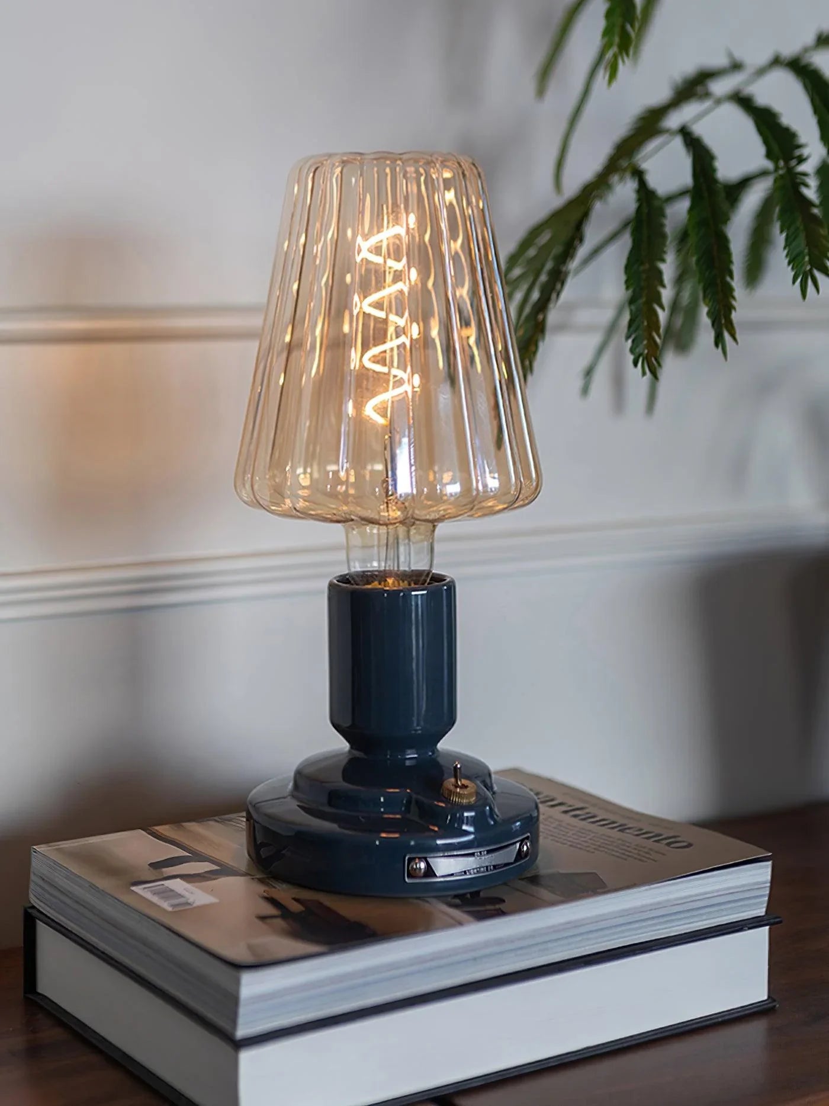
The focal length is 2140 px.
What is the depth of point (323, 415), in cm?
86.4
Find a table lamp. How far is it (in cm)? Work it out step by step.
Pixel: (390, 473)
Edge pixels: (385, 153), (396, 894)
Size in pixels = √((396 - 385)² + (894 - 153)²) = 741 px
Actual size ≈ 29.8 cm
Distance = focal length · actual size / size in pixels = 2140 · 29.8 / 741 = 86.1 cm
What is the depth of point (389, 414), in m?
0.858
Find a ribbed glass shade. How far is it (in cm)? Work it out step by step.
Pixel: (388, 352)
Edge pixels: (381, 153), (385, 541)
Size in pixels = √((385 - 381)² + (541 - 153)²) = 388 px
Actual size ≈ 15.7 cm
Distance = focal length · actual size / size in pixels = 2140 · 15.7 / 388 = 86.6 cm
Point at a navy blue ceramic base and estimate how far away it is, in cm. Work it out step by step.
Pixel: (391, 766)
Edge pixels: (381, 577), (394, 894)
Size in pixels = √((394 - 381)² + (894 - 577)²) = 317 px
Actual size ≈ 12.6 cm
Distance = focal length · actual size / size in pixels = 2140 · 12.6 / 317 = 85.1 cm
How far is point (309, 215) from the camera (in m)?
0.869
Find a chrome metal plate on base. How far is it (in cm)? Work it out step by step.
Pixel: (465, 863)
Edge pixels: (406, 874), (529, 850)
Size in pixels = √((529 - 406)² + (874 - 850)²) = 125 px
Actual size ≈ 4.8 cm
Distance = focal length · actual size / size in pixels = 2140 · 4.8 / 125 = 82.2 cm
